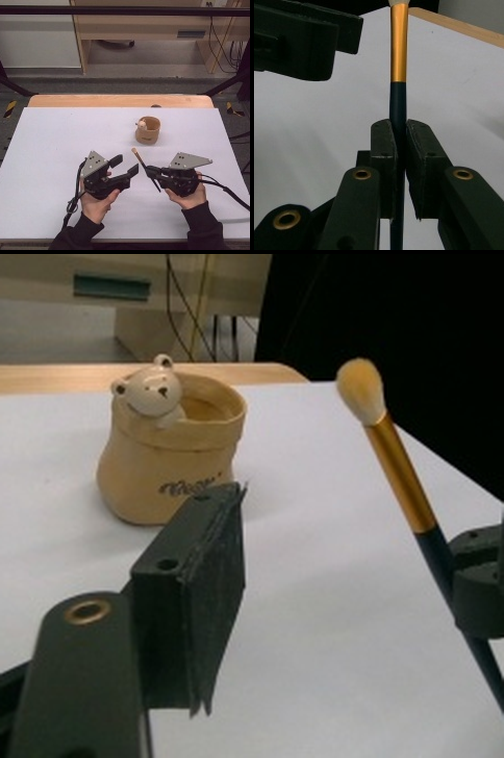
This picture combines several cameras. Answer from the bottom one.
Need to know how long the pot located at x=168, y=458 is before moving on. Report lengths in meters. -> 0.101 meters
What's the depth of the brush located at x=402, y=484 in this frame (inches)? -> 4.8 inches
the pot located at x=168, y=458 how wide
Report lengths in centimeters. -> 7.2 centimeters
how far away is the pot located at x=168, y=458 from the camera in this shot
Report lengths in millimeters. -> 276 millimeters
